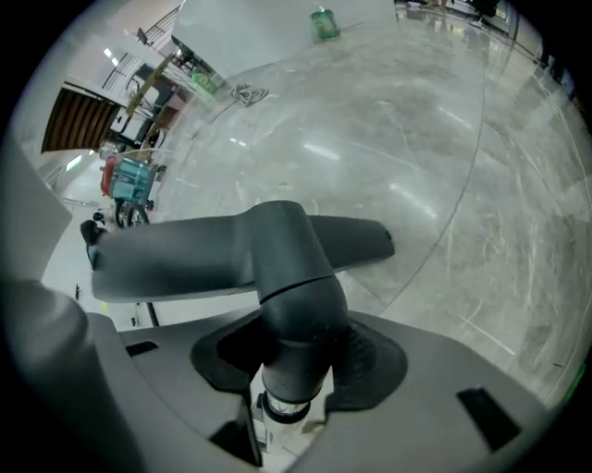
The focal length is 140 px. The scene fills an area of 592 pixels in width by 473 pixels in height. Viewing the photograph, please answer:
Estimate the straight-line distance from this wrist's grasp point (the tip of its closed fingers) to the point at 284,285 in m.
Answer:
0.05

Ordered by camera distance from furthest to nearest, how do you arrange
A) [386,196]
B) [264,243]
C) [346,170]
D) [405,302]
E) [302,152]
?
[302,152] > [346,170] > [386,196] > [405,302] > [264,243]

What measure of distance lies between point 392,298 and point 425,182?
0.16 metres

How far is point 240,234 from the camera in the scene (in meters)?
0.08

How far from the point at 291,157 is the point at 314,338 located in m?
0.27

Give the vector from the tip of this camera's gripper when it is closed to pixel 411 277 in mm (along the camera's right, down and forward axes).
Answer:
(146, -5, 39)

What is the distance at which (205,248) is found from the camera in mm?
70

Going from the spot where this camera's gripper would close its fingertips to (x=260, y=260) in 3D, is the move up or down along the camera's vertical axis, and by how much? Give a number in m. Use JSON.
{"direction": "up", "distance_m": 0.042}

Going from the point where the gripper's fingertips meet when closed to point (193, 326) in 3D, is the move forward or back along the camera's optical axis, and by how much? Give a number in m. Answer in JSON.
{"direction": "back", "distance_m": 0.056}

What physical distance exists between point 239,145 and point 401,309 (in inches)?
18.92

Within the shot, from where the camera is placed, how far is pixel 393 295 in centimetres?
15.3

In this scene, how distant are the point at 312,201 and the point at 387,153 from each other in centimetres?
13.8

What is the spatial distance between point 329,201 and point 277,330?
18.0cm

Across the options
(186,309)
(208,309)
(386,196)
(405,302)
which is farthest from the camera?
(186,309)

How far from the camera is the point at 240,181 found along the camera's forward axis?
0.946 feet

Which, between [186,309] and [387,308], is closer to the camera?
[387,308]

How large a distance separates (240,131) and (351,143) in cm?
33.0

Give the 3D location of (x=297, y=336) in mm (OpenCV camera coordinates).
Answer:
(-1, 48, 61)

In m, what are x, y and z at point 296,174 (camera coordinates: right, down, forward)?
(-0.006, -0.113, 0.230)

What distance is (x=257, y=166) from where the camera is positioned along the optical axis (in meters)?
0.27

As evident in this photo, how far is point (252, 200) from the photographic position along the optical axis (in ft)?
0.87

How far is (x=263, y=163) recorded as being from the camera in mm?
267

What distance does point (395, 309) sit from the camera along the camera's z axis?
14.9cm

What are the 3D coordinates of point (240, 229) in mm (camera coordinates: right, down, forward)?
(-36, -6, 81)

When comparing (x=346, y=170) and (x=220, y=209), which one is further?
(x=220, y=209)

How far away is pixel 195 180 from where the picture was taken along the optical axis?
0.40 m
